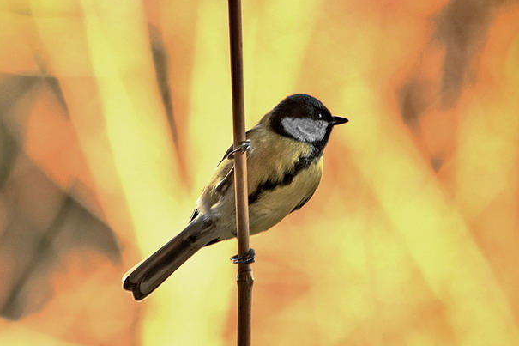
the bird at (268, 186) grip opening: 4.3 cm
